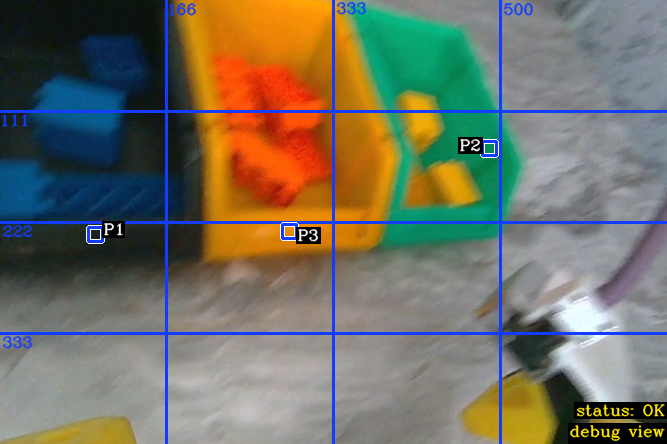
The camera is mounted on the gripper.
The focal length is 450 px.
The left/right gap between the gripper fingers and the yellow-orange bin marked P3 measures 4 cm left.
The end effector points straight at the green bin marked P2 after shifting 11 cm right and 1 cm up.
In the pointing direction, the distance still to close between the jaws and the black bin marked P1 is 15 cm.
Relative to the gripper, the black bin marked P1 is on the left.
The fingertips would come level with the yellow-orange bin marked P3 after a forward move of 20 cm.
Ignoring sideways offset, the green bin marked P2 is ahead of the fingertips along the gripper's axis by 31 cm.
